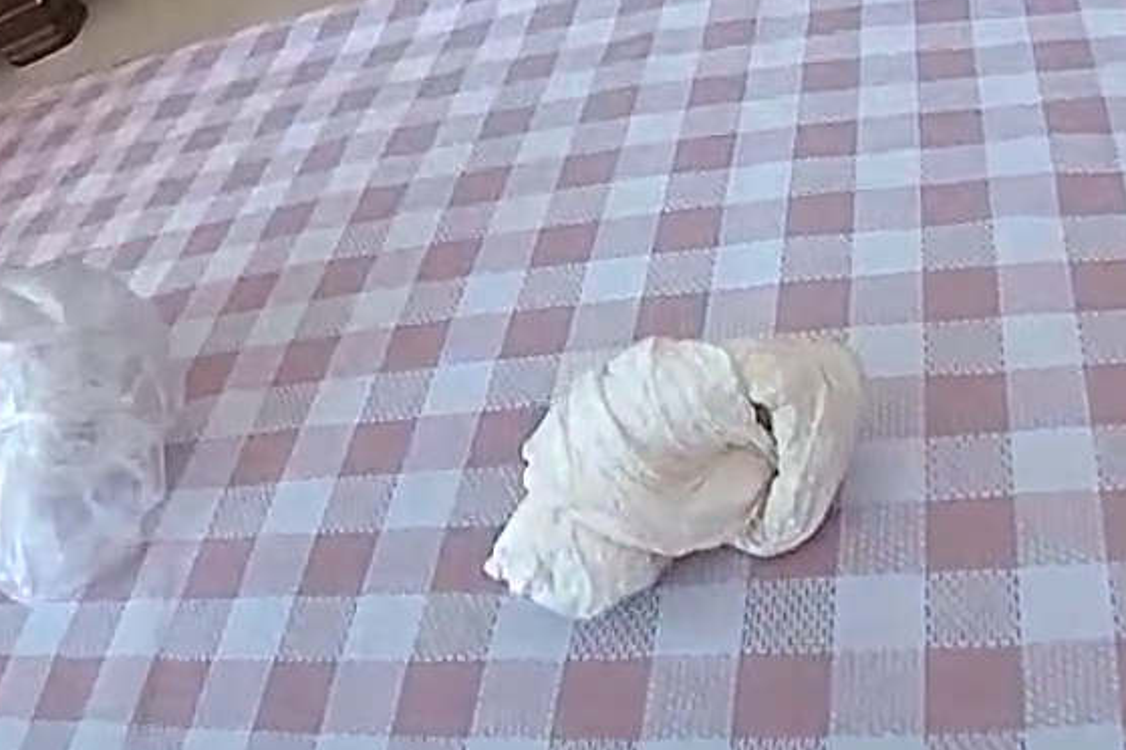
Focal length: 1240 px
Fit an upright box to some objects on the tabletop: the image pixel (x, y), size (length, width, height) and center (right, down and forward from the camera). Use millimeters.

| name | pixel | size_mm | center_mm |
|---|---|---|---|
| white cloth | [667, 450] | [63, 20, 38] | [18, 18, 191] |

